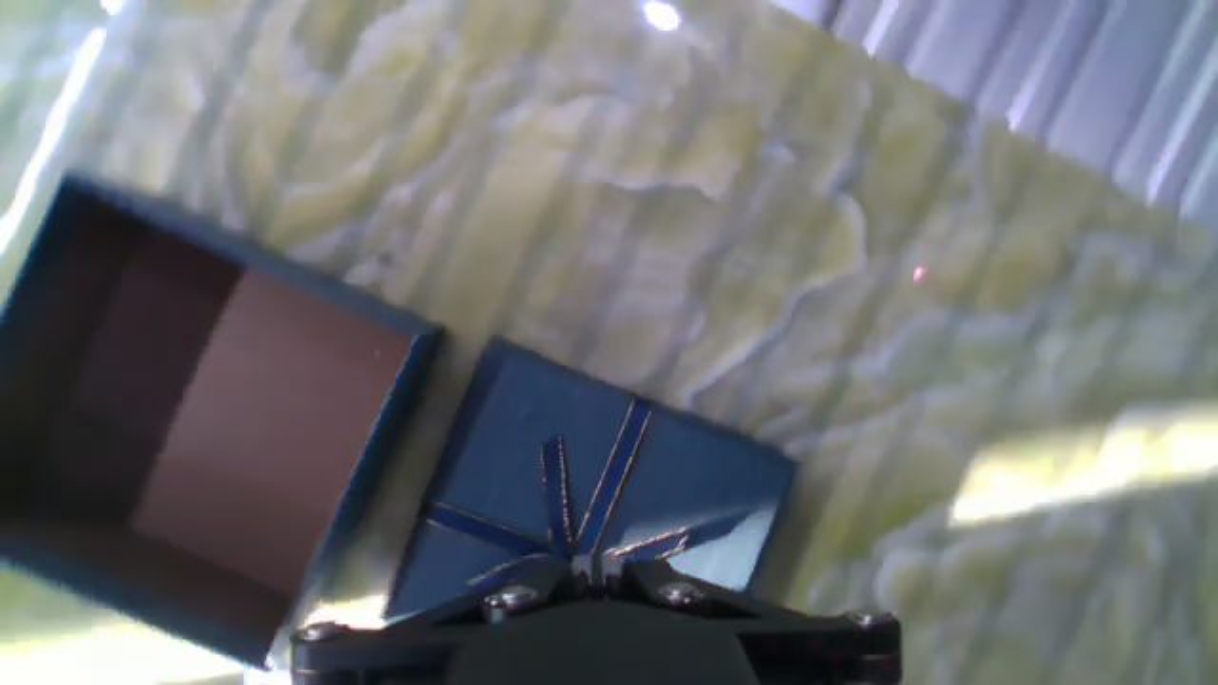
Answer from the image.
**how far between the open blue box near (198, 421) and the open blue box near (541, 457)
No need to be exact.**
16 cm

